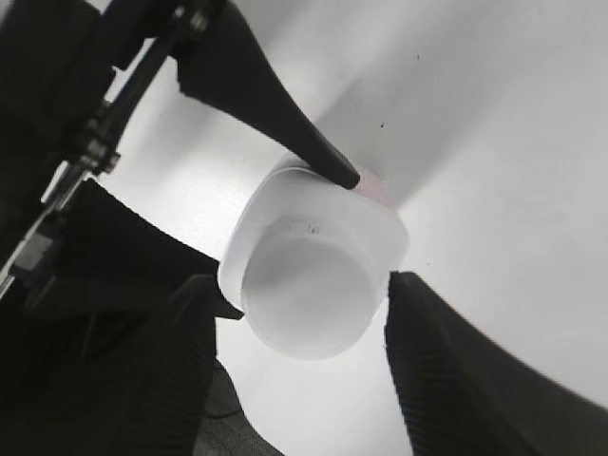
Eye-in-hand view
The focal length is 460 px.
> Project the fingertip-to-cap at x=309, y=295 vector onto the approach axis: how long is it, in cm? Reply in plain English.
For the fingertips to be even with the cap at x=309, y=295, the arm must advance 1.0 cm.
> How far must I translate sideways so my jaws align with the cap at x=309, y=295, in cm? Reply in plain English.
The left-right offset of the cap at x=309, y=295 with respect to the end effector is 0.2 cm to the right.
